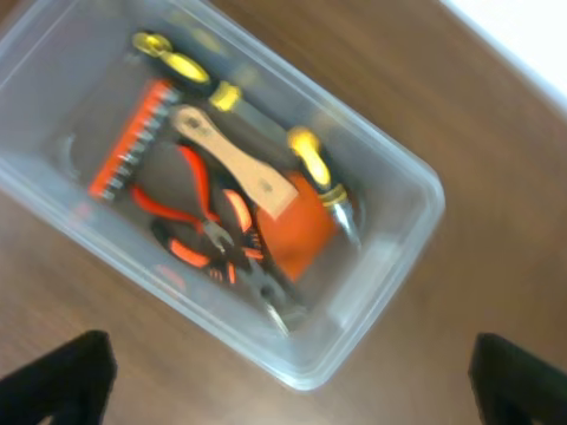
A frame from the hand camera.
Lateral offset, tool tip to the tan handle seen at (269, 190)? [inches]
left by 0.9 in
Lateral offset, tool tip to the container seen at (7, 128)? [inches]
left by 9.3 in
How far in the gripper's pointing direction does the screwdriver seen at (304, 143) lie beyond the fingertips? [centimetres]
25.9 cm
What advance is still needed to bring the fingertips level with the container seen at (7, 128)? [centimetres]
24.0 cm
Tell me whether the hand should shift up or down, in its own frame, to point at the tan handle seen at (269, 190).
down
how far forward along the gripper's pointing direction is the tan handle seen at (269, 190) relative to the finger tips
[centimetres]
26.0 cm
